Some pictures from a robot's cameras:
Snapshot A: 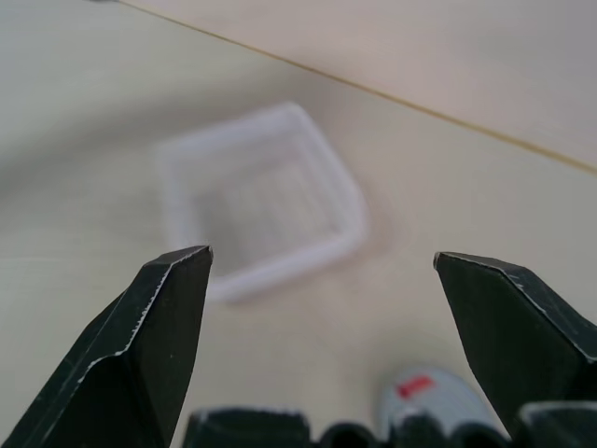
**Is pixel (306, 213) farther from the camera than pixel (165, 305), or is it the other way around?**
pixel (306, 213)

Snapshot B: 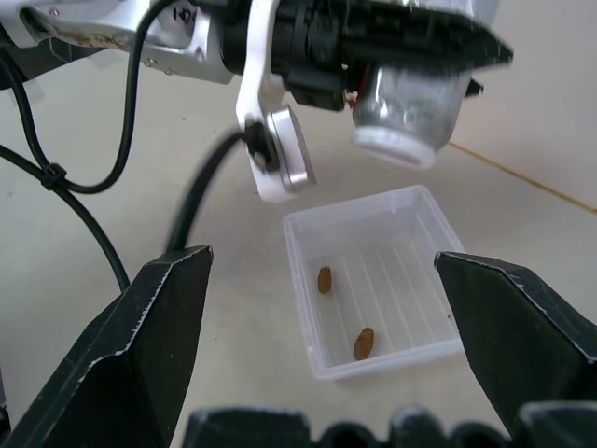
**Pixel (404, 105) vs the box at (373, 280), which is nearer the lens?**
pixel (404, 105)

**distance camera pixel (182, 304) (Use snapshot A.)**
roughly 3.1 inches

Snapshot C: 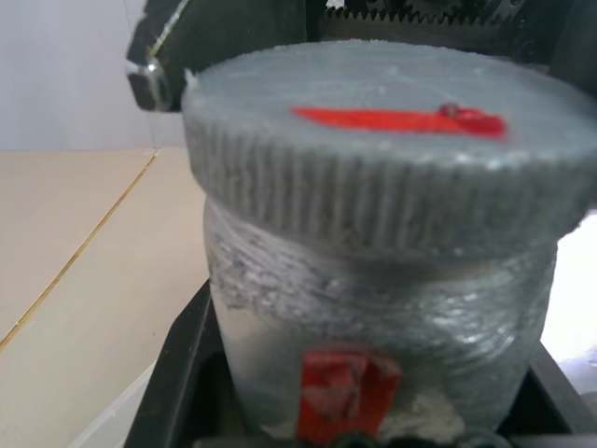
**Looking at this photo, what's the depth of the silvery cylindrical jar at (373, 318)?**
roughly 2.1 inches

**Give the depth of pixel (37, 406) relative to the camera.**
roughly 8.6 inches

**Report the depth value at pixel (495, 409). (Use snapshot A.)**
roughly 3.0 inches

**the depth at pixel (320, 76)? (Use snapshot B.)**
roughly 6.8 inches

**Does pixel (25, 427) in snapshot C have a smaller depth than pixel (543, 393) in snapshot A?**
no

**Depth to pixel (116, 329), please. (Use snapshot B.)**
roughly 2.4 inches

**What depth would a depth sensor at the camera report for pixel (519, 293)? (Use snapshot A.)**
roughly 2.7 inches

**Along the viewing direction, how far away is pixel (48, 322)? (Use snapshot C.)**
roughly 11.0 inches

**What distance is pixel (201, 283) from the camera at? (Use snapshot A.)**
roughly 3.8 inches

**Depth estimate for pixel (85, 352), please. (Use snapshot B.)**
roughly 2.3 inches

